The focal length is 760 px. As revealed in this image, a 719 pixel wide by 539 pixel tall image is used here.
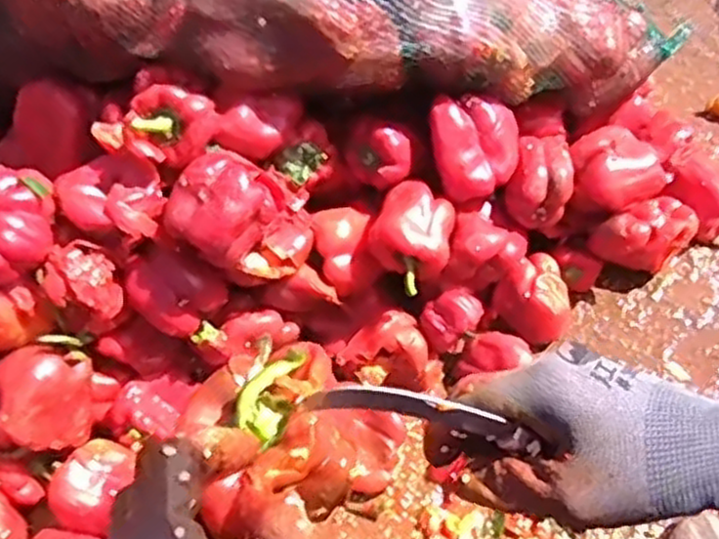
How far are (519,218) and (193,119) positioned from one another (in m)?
0.328

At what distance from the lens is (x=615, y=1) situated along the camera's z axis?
31.18 inches

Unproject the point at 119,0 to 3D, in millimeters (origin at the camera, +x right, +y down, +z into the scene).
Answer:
(-193, -221, 695)

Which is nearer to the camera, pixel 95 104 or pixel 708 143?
pixel 95 104

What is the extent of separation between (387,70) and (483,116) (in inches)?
4.19

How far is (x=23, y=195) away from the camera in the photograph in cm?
71.6

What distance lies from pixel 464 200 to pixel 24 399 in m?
0.443

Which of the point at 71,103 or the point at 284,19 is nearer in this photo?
the point at 284,19

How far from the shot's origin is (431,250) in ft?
2.431

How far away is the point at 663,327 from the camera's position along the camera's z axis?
80.9cm

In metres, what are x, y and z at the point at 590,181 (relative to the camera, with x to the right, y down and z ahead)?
(0.237, -0.091, 0.763)

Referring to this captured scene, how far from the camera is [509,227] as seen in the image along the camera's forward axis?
0.799 m

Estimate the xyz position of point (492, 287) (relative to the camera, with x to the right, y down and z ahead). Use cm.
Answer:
(14.2, 1.9, 80.0)

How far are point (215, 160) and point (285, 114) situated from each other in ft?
0.265

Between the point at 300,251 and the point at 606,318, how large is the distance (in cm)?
34.3

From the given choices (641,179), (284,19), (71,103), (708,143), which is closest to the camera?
(284,19)

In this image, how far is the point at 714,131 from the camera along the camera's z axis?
935 millimetres

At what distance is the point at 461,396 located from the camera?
0.332 meters

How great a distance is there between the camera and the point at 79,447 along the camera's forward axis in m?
0.784

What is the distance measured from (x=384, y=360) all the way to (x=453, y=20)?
0.339 m

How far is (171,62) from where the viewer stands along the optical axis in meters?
0.752

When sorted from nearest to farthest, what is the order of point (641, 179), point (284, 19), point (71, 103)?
point (284, 19) → point (641, 179) → point (71, 103)

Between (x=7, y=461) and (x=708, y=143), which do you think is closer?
(x=7, y=461)
